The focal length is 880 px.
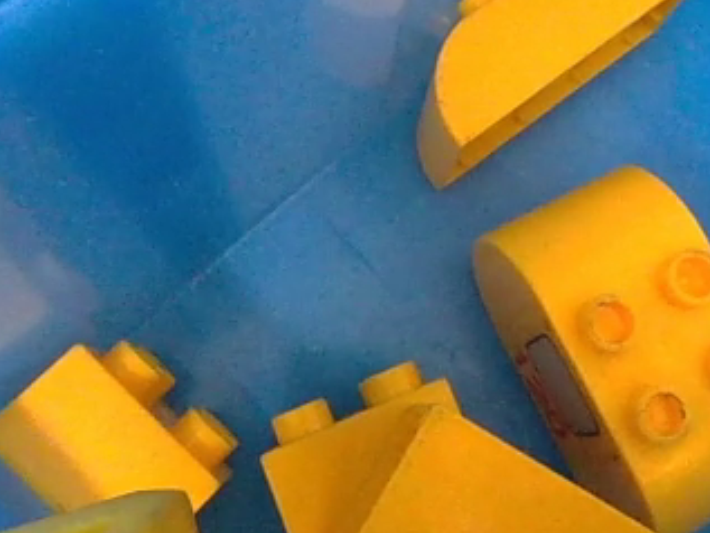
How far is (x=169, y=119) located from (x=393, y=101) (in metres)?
0.078

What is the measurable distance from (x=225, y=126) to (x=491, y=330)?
0.078 metres

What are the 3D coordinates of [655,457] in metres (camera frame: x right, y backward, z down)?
(0.048, -0.137, 0.031)

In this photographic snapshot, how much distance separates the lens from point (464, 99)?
15.1 cm

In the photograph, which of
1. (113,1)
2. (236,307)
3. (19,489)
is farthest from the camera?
(236,307)

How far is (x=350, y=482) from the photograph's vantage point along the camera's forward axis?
0.139 metres

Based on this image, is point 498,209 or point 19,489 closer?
point 19,489

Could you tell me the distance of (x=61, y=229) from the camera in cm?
11.1

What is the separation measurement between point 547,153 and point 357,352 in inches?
2.29

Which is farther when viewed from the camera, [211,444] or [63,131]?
[211,444]

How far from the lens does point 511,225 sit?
5.97 inches

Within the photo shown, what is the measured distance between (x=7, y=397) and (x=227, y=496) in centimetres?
4.4

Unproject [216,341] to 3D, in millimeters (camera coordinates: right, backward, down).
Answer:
(-26, -174, 14)

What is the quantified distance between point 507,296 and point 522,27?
4.9cm

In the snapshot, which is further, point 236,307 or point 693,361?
point 236,307

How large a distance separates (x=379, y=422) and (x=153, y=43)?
0.243 ft

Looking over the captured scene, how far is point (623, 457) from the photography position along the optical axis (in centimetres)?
13.7

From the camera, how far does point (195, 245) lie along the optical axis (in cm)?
15.9

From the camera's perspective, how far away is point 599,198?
148 mm

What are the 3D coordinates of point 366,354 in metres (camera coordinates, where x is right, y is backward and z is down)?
(0.003, -0.175, 0.017)

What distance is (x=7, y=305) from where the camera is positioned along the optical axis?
117mm

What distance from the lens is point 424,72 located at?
0.176 meters

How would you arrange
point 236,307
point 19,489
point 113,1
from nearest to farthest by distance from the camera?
point 113,1
point 19,489
point 236,307
